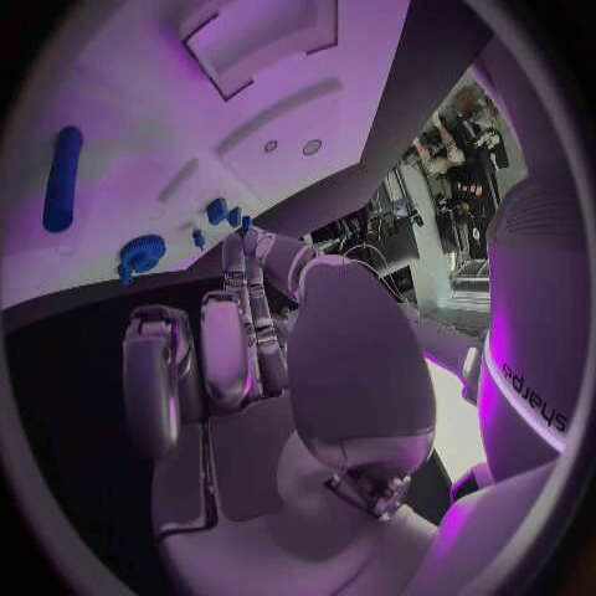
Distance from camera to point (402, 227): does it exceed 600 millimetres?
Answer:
Yes
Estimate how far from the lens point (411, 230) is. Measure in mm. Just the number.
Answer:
1198
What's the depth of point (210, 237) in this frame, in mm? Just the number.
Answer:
253
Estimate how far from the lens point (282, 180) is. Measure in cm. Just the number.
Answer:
19.7
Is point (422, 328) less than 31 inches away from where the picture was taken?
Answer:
Yes
